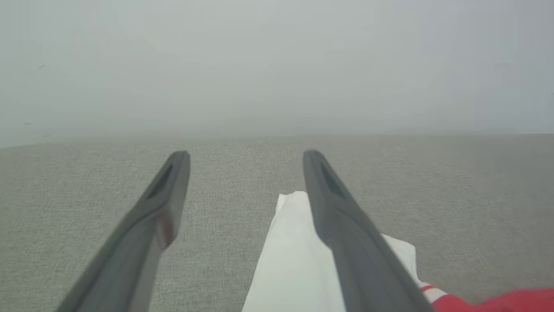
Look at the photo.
I'd like the distance from the camera to point (467, 54). Measure in cm. Number only.
56.3
At what distance from the camera does point (126, 193) appear (cm)? Number only.
30.7
Between point (283, 225) and the white sleeve at (293, 284), which is nearer the lens?
white sleeve at (293, 284)
Is point (131, 7) nearer the camera than point (231, 116) is? Yes or no?
yes
Quick one: depth of point (290, 8) (cm)? Number only.
45.2
depth of point (22, 96)
Measure in cm. Number only.
46.3
